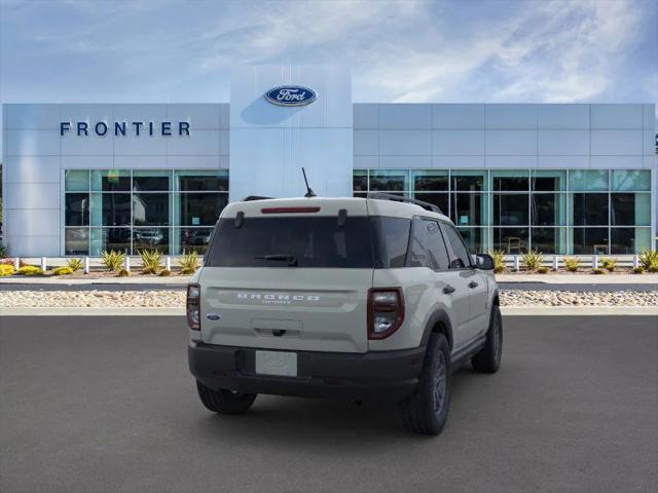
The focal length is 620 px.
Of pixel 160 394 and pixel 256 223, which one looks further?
pixel 160 394

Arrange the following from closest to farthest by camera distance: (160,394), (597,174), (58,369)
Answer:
(160,394) → (58,369) → (597,174)

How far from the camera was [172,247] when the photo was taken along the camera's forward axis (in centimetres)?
2961

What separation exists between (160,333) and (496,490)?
749cm

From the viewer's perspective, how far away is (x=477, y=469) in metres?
4.22

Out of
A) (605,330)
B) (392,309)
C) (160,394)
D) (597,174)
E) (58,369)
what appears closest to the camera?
(392,309)

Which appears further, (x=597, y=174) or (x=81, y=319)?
(x=597, y=174)

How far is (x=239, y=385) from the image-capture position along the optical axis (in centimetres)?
477

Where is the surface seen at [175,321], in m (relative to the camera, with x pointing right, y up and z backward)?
(-2.86, -1.41, -11.62)

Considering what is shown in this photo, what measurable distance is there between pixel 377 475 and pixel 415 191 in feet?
84.0

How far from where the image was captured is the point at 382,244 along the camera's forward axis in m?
4.63

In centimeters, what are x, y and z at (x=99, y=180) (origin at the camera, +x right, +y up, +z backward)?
(-1084, 313, -2945)

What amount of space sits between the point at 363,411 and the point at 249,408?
1.06 meters

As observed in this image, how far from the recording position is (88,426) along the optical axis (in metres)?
5.24

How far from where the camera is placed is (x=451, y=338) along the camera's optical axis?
5344 millimetres

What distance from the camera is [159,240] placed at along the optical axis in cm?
2962

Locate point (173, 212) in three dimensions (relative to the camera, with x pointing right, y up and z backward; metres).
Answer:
(-7.38, 1.63, -29.56)

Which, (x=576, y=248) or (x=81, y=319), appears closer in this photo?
(x=81, y=319)

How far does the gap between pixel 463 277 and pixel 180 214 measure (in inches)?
987

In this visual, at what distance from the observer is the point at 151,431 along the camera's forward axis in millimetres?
5098

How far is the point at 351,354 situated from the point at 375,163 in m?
24.9

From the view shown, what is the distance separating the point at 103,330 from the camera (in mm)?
10711

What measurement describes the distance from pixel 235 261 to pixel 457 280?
210cm
